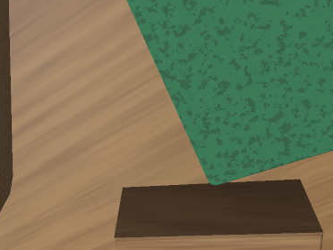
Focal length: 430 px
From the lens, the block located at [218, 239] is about 16.5 centimetres away.
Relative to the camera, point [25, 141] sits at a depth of 18.7 centimetres.
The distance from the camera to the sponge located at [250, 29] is 13.7 centimetres.
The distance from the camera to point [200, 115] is 15.1 centimetres.
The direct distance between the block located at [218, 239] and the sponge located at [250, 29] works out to 7.8 centimetres.
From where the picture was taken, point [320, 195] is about 19.8 centimetres away.
